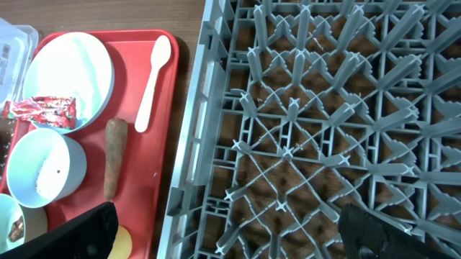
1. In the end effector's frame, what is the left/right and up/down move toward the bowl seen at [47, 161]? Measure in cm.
30.3 centimeters to the left, 13.8 centimeters down.
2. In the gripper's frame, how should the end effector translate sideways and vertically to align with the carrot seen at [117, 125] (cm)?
16.8 centimeters to the left, 7.0 centimeters down.
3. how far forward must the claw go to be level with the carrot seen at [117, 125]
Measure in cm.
24.8 centimeters.
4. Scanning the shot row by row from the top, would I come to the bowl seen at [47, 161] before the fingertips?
Yep.
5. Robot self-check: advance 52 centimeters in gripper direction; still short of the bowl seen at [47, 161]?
Nope.
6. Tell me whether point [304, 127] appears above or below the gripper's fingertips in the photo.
Above.
